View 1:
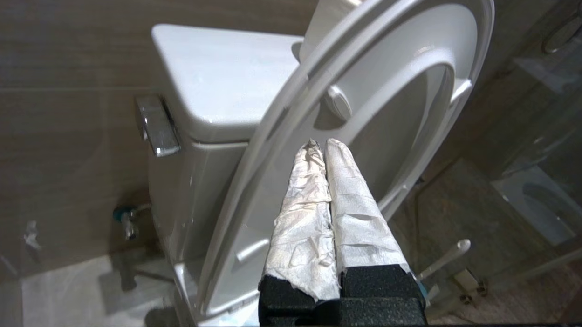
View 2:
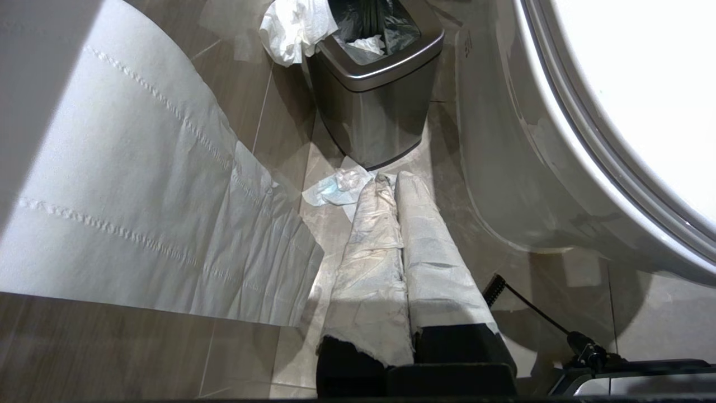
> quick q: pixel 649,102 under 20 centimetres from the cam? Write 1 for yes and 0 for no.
0
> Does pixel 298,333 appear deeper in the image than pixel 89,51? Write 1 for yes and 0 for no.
1
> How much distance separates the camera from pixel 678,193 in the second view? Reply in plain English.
Close to 27.9 centimetres.
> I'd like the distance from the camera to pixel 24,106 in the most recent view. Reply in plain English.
Roughly 10.6 centimetres from the viewpoint.
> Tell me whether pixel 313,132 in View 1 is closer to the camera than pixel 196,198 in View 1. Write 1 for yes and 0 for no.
1
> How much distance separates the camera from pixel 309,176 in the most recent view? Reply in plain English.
Approximately 83.5 centimetres.
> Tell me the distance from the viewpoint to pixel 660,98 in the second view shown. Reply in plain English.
Depth: 30.2 centimetres.
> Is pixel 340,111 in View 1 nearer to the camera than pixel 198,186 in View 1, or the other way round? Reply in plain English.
pixel 340,111 in View 1
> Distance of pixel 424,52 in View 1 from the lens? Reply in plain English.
The depth is 29.0 centimetres.
